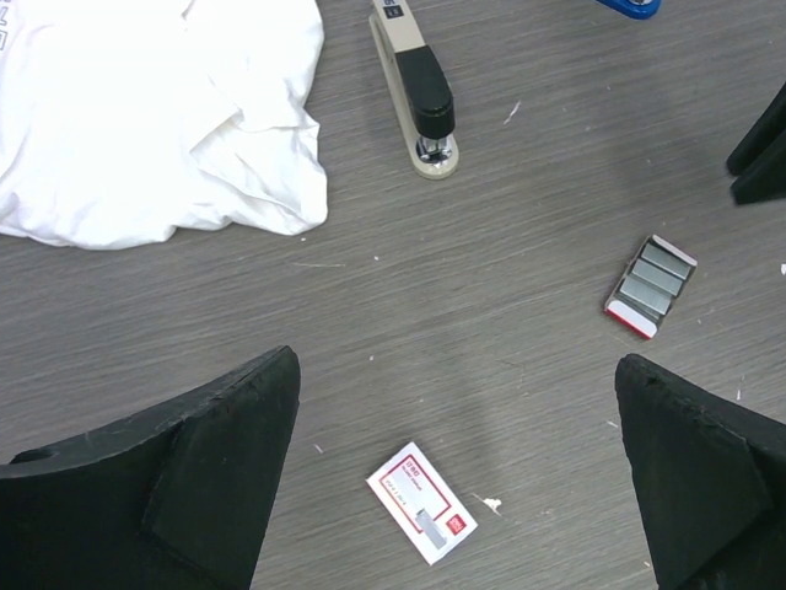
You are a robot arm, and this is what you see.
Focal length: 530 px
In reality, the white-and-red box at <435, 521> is thirty-eight millimetres wide.
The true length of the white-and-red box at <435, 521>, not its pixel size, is sixty-eight millimetres.
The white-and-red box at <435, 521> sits three hundred thirty-five millimetres from the camera.
